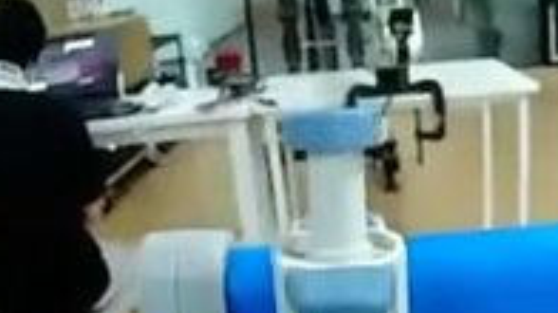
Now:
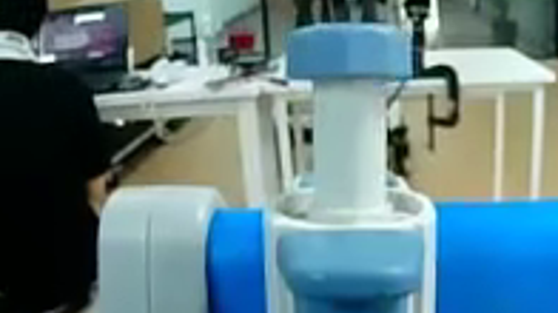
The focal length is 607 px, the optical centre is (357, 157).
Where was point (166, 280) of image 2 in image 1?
[193, 310]
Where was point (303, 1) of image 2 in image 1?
[288, 19]
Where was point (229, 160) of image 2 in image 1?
[222, 181]
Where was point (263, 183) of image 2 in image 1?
[256, 201]
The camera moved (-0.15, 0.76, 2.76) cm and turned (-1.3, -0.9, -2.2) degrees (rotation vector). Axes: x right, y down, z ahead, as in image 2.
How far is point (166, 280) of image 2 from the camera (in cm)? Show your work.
Match in image 1: (193, 310)
Lens distortion: too large to triangulate
Estimated depth ≈ 10.2 cm
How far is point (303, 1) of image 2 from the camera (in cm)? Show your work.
Match in image 1: (288, 19)
Lens distortion: small
Without the rotation = (288, 19) rotated by (1.3, 0.9, 2.2) degrees = (303, 2)
Shift in y = 2 − 1 = 1 px, too small to triangulate
Estimated depth ≈ 296.4 cm
